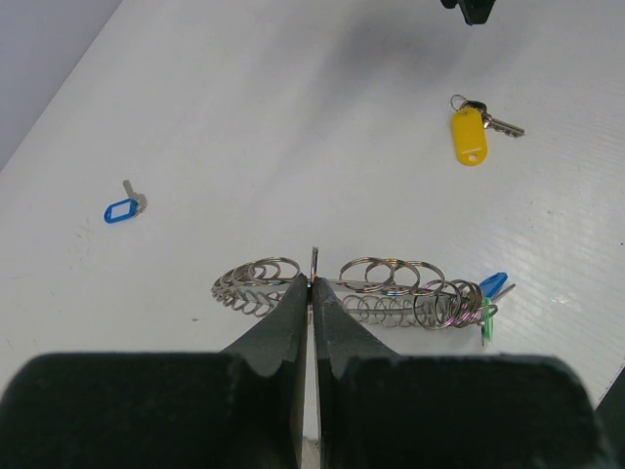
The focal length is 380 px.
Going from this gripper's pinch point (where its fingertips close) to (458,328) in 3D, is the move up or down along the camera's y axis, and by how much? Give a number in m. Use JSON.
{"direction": "down", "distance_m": 0.043}

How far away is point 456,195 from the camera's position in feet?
0.947

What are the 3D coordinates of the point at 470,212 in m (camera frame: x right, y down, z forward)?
(0.115, -0.021, 0.281)

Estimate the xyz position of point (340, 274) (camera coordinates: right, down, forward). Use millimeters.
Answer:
(21, 26, 304)

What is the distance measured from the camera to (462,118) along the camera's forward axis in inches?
11.78

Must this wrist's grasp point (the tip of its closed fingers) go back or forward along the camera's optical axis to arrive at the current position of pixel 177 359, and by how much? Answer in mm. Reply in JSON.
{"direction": "back", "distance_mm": 115}

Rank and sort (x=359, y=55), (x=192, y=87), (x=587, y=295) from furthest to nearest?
1. (x=192, y=87)
2. (x=359, y=55)
3. (x=587, y=295)

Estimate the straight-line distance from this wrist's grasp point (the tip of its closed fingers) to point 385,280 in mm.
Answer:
131

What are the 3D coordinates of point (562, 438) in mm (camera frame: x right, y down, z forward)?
(20, 16, 30)

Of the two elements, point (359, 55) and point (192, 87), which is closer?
point (359, 55)

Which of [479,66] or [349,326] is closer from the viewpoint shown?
[349,326]

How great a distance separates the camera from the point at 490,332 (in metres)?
0.253

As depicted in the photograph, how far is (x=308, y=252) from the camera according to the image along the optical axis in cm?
32.3

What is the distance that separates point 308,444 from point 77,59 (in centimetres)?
64.2

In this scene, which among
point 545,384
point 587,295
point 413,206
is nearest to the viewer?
point 545,384

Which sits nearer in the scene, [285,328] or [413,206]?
[285,328]

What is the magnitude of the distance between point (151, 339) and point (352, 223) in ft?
0.717

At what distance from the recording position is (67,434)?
0.099 feet

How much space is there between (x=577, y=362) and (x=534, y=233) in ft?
0.281

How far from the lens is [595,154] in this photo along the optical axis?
0.854 ft

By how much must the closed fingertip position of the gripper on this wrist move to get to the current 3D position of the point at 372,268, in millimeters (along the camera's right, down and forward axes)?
(47, 4, 149)

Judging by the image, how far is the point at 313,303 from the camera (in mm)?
120

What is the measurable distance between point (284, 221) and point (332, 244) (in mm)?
52

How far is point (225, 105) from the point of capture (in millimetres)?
409

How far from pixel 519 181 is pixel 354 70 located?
0.180 m

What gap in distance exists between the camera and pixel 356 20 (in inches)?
14.70

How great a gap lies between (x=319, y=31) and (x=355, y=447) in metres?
0.421
